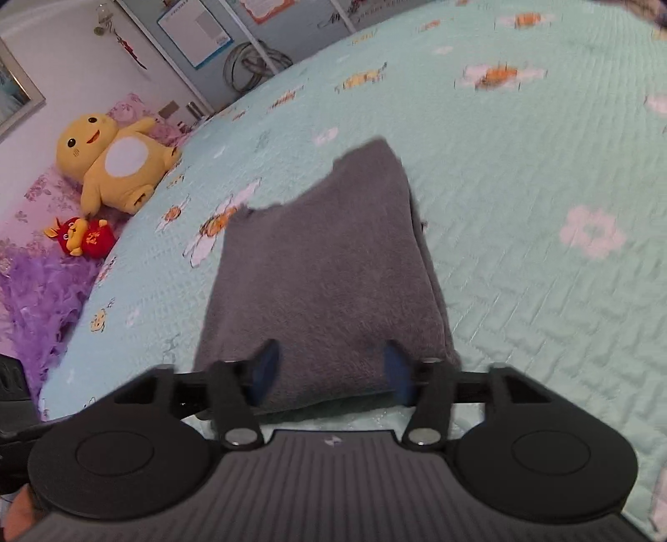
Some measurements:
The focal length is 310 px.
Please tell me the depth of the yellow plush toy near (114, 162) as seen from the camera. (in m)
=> About 1.035 meters.
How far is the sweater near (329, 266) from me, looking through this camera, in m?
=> 0.222 meters.
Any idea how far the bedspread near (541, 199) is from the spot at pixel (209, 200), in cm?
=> I'd say 59.7 centimeters.
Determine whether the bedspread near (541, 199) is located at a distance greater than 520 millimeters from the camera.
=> no
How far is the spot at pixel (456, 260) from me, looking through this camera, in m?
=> Approximately 0.226 meters.
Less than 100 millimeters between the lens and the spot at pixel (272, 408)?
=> no
